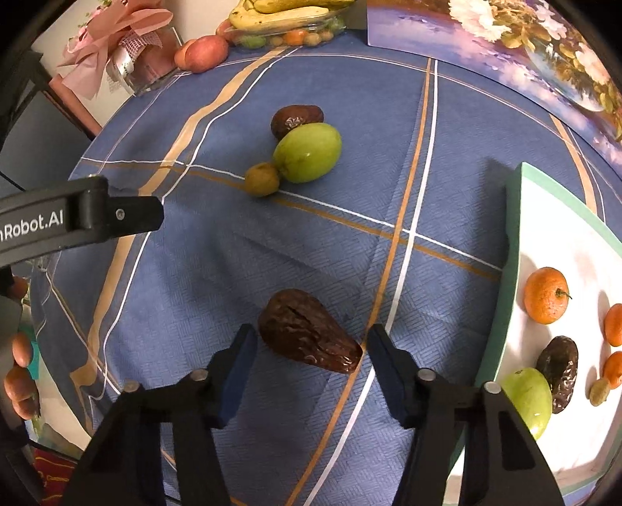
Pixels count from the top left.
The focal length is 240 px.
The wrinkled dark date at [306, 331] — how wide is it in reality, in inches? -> ~1.1 in
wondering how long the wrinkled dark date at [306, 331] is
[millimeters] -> ~53 mm
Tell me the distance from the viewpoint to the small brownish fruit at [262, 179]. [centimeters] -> ~14.4 cm
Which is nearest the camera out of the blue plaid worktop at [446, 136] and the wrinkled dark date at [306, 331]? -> the wrinkled dark date
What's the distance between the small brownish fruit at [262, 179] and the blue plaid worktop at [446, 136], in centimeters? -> ~15.1 cm
